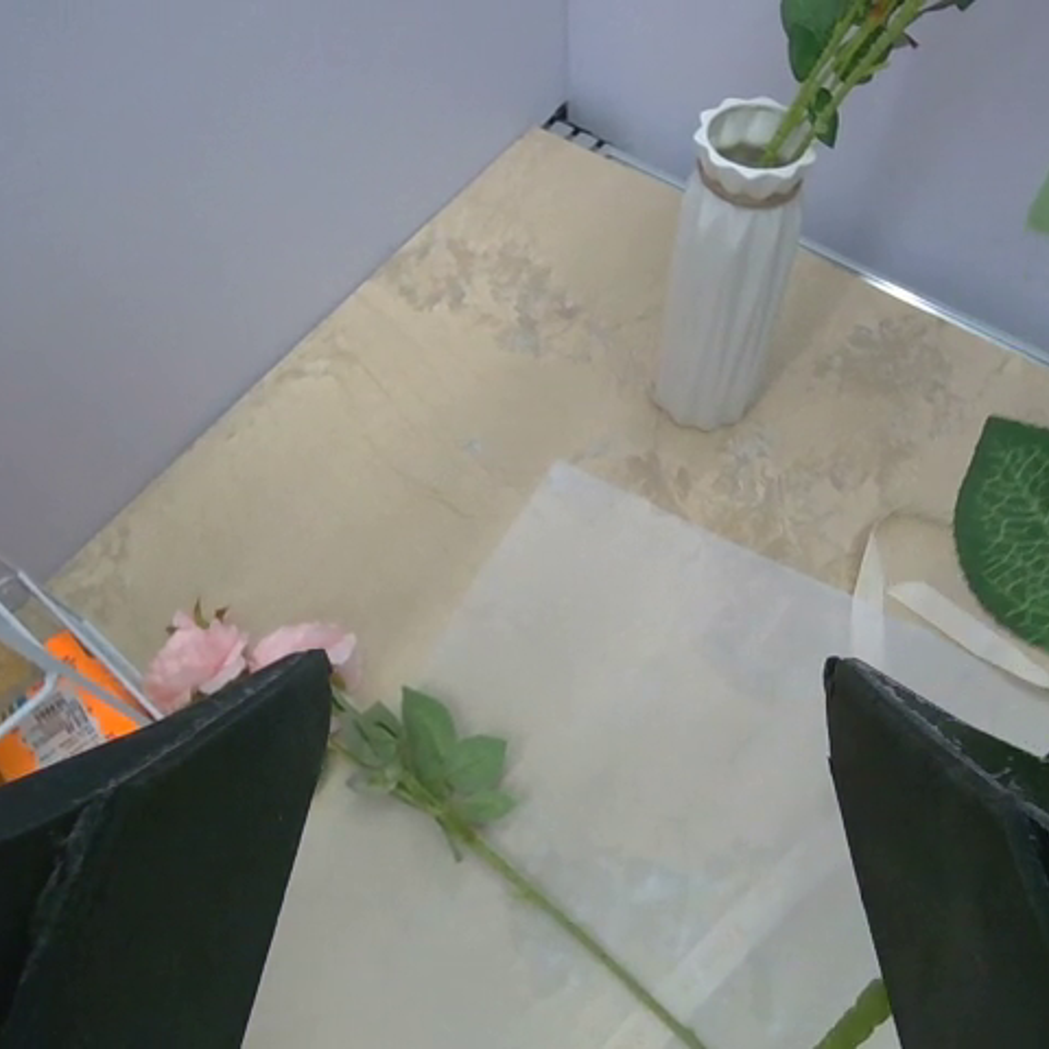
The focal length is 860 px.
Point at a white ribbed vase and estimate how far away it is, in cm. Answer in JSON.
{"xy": [741, 213], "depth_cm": 49.6}
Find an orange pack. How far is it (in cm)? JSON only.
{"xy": [75, 720], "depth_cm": 48.8}
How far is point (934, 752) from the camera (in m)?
0.10
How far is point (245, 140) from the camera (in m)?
0.56
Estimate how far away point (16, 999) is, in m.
0.07
